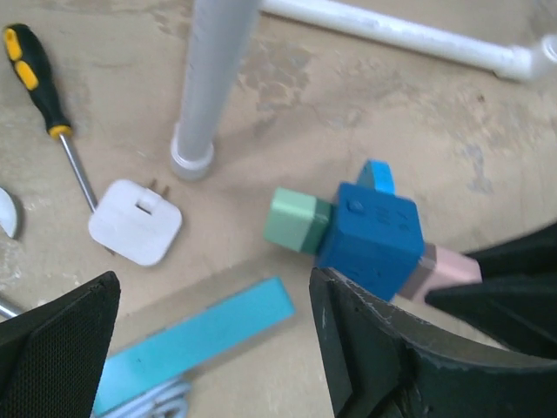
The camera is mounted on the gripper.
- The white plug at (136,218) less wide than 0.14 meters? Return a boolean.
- true
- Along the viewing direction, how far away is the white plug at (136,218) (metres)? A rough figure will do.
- ~0.30 meters
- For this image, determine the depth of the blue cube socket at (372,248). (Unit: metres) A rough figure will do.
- ~0.24 meters
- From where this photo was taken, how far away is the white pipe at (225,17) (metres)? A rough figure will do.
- ~0.14 meters
